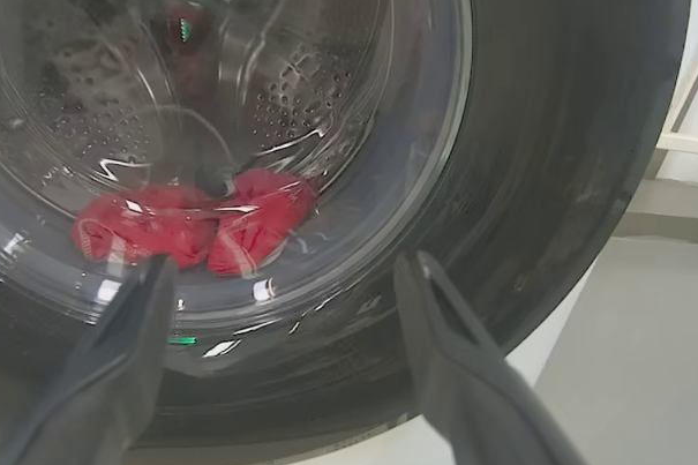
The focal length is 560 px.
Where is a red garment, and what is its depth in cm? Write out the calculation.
Position in the image: (277, 194)
Endpoints: (230, 275), (285, 174)
Size in the image = sqrt((285 - 230)**2 + (275 - 174)**2) = 115 px
Actual size ~ 8.3 cm
Depth = focal length * actual size / size in the image = 560 * 8.3 / 115 = 40.4 cm
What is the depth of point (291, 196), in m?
0.408
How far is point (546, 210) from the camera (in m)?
0.316
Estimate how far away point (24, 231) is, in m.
0.357
